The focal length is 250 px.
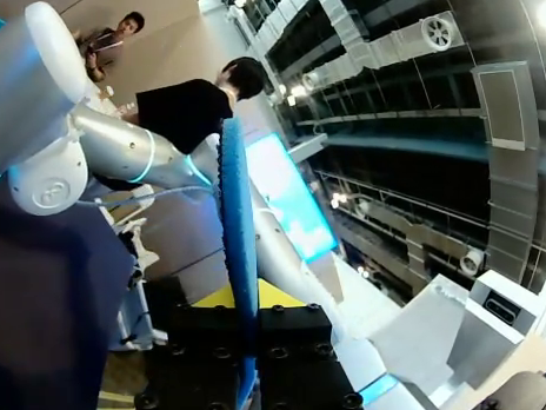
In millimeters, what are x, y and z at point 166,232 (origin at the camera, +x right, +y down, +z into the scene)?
(-900, 248, 1980)

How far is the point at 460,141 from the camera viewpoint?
2834 millimetres

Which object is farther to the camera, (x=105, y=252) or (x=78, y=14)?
(x=78, y=14)

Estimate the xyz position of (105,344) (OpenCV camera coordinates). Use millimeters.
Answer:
(-435, 390, 479)

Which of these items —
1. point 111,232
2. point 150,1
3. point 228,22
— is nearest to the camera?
point 111,232

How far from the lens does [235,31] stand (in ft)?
17.41

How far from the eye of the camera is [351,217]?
636.7 cm

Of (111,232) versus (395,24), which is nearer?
(111,232)

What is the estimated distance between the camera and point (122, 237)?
1.45m

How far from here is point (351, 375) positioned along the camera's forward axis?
1.441 ft

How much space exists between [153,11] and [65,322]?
255.0 cm

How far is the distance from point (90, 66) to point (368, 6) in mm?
3848

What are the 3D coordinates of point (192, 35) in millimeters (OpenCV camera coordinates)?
(-771, -1658, 1948)

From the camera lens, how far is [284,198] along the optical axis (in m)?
1.88

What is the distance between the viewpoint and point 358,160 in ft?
17.28

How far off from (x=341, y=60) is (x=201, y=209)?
3.58 metres

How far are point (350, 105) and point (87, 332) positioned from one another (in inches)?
220.00

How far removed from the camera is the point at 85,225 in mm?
674

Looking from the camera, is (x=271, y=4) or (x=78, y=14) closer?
(x=78, y=14)

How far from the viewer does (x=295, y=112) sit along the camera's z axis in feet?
21.20

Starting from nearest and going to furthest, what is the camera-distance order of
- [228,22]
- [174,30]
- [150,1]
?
[150,1]
[174,30]
[228,22]

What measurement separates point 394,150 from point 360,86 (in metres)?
1.50

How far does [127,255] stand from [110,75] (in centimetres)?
186.7
